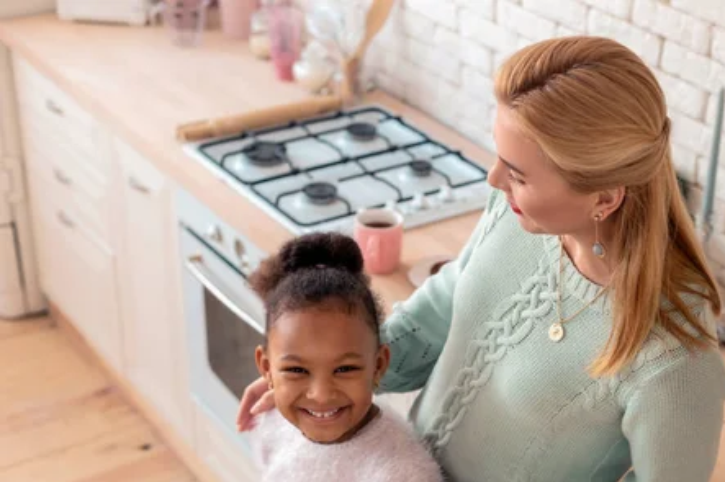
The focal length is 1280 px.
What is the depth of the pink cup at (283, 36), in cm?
327.0
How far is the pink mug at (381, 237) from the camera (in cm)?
239.8
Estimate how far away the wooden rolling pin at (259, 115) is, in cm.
301.4
